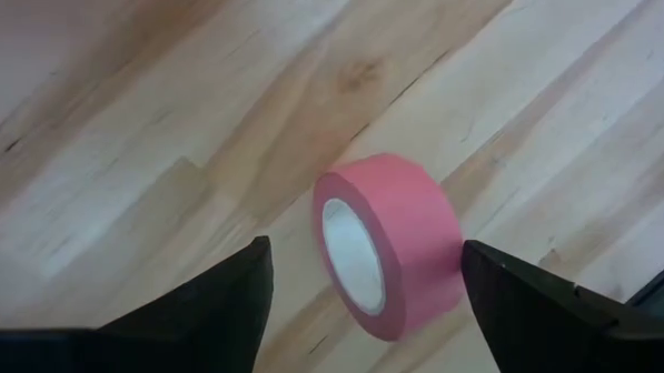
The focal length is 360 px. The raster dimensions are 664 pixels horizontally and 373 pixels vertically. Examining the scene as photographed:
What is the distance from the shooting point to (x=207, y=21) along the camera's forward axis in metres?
0.11

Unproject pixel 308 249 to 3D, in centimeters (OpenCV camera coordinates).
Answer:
(-1.0, 2.7, 15.5)

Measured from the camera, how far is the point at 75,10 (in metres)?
0.10

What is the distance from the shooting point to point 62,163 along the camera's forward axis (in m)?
0.12

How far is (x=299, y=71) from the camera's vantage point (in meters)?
0.13

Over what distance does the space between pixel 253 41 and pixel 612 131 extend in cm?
18.1

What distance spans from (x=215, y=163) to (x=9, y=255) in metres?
0.07

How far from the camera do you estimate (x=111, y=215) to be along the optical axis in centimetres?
12.7

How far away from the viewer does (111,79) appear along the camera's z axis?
112mm

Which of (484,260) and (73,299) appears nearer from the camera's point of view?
(484,260)

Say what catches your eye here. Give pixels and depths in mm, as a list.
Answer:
- upright pink tape (388, 244): 99 mm

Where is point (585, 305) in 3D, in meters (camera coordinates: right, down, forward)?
(0.047, 0.022, 0.064)

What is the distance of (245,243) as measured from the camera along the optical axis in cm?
14.5

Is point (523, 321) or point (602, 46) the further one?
point (602, 46)

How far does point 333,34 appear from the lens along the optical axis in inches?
4.96

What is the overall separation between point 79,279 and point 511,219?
0.632 ft

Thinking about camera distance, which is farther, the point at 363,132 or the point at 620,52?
the point at 620,52

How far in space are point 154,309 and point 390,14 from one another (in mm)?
118
